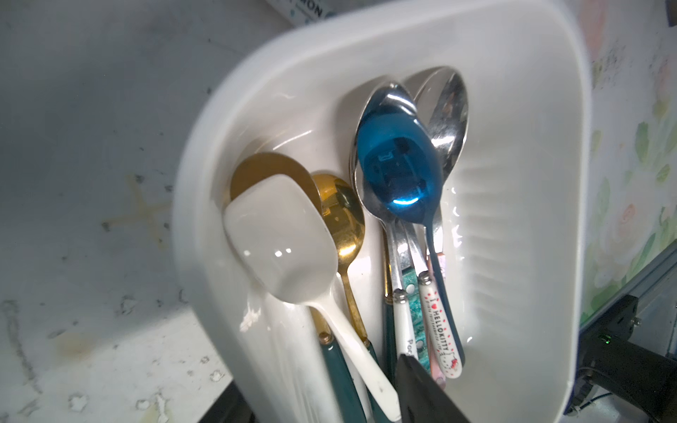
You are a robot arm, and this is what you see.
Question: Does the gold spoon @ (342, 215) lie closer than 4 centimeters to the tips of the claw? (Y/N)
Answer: N

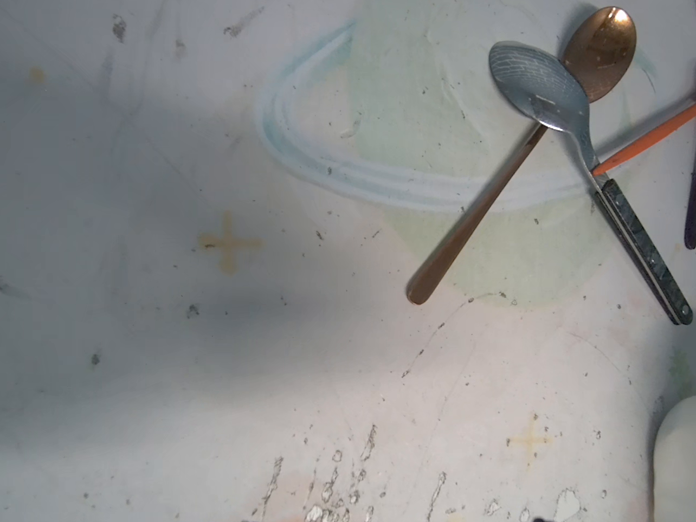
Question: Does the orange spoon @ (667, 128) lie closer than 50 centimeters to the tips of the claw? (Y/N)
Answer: Y

